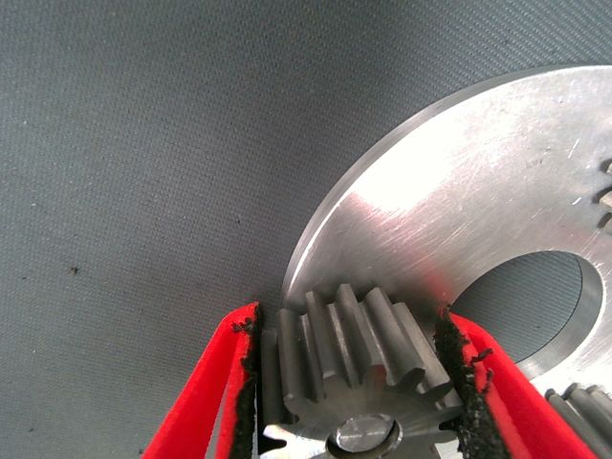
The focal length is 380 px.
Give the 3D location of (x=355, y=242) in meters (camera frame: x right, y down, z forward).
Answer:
(0.010, 0.002, 0.087)

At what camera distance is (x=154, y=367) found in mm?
102

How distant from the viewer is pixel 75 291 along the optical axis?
88mm

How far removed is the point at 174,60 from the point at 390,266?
0.211 feet

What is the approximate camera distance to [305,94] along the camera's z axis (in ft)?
0.24

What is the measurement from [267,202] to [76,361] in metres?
0.07

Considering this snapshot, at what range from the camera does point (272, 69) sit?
0.07m

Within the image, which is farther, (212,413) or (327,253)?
(327,253)

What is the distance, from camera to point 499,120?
0.08 meters

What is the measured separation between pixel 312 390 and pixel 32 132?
73 millimetres

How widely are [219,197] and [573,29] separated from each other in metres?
0.08

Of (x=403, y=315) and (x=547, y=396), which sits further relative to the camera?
(x=547, y=396)

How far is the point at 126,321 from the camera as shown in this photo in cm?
9.4

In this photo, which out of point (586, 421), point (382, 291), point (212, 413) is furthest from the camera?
point (586, 421)

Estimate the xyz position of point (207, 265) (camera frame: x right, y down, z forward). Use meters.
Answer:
(-0.025, 0.007, 0.089)

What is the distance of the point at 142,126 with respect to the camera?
7.3cm

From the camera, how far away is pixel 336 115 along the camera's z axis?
77 mm

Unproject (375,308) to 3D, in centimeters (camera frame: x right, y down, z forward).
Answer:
(1.4, 1.6, 8.3)

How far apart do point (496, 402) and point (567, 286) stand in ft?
0.20

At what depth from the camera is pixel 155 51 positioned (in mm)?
67

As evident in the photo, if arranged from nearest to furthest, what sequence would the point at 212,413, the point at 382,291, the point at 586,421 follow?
the point at 212,413 → the point at 382,291 → the point at 586,421

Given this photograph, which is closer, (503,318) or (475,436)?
(475,436)

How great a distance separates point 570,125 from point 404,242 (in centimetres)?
4.5
